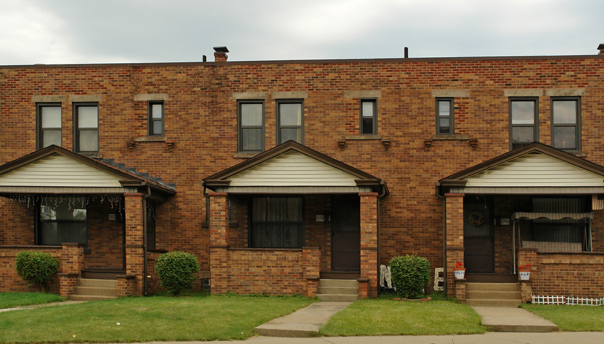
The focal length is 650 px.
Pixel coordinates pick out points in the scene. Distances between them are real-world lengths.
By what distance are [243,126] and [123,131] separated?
3835 mm

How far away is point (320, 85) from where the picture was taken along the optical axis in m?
20.2

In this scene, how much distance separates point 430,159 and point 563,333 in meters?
8.89

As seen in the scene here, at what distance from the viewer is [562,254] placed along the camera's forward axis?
16.9 m

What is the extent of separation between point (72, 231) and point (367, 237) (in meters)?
9.50

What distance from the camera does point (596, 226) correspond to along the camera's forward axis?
18.9 metres

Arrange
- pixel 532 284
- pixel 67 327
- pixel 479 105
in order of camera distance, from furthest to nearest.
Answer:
pixel 479 105 > pixel 532 284 > pixel 67 327

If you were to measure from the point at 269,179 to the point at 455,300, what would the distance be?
594 cm

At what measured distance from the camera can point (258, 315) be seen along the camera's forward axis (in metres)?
13.0

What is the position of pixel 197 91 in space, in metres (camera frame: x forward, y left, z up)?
(20.51, 3.31, 2.56)

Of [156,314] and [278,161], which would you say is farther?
[278,161]

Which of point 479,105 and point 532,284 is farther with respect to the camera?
point 479,105

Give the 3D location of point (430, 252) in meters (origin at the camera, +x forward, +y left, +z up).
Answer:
(19.48, -3.87, -2.44)

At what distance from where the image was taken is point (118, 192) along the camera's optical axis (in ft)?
59.5

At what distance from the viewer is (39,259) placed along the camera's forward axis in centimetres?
1756

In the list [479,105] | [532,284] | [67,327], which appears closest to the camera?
[67,327]

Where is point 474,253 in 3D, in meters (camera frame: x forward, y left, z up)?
(19.37, -5.19, -2.45)

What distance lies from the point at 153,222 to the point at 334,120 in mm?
6508

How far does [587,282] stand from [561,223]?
2713 millimetres

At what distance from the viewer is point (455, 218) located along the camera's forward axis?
685 inches

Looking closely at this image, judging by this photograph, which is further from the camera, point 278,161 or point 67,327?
point 278,161

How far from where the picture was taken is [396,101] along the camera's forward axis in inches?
787

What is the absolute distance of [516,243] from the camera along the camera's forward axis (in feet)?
62.3
